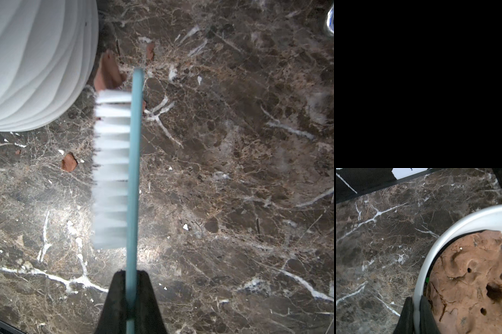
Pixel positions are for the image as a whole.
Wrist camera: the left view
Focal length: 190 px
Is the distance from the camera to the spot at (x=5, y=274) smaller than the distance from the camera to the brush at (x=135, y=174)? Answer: No
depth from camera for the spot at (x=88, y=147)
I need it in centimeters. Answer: Depth: 22.1 cm.
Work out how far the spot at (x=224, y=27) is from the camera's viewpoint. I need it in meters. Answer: Looks like 0.223 m.
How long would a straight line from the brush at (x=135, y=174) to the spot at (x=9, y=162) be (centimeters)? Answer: 24.6 cm
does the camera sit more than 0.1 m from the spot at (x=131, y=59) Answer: Yes
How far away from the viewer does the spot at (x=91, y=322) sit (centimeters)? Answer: I'd say 23.6 cm.
